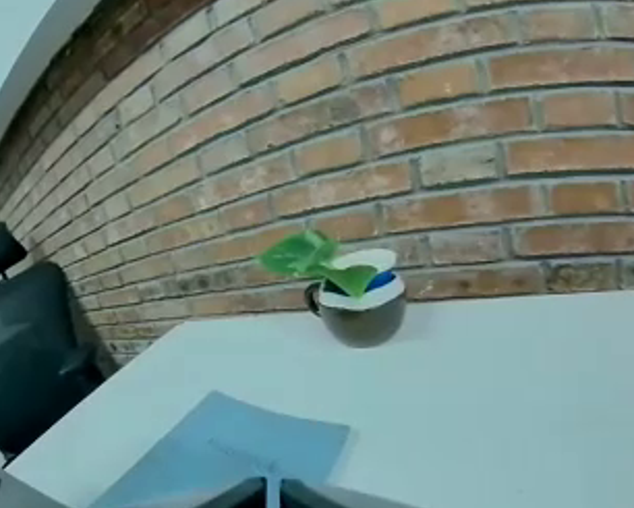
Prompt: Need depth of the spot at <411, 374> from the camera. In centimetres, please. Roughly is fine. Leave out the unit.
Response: 28

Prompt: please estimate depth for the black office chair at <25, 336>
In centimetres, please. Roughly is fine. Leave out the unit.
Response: 77

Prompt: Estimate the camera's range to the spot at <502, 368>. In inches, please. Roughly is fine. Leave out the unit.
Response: 10

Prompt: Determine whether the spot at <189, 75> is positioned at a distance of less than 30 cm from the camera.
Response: No

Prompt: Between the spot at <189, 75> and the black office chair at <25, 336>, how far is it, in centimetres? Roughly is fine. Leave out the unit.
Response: 97

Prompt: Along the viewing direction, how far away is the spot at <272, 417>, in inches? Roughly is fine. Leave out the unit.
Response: 10

